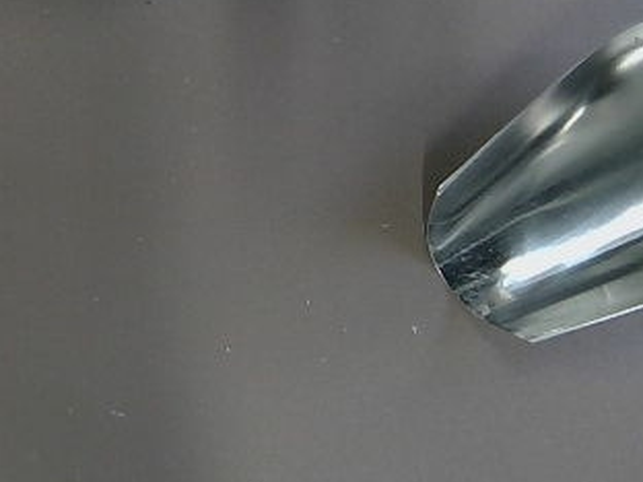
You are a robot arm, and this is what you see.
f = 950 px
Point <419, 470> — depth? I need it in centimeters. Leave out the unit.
38.9
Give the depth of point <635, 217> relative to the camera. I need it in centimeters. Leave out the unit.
37.1
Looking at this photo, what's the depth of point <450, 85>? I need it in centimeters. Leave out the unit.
38.8
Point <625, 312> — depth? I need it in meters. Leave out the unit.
0.377
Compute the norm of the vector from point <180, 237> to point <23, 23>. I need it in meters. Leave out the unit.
0.109
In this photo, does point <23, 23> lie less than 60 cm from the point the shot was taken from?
yes
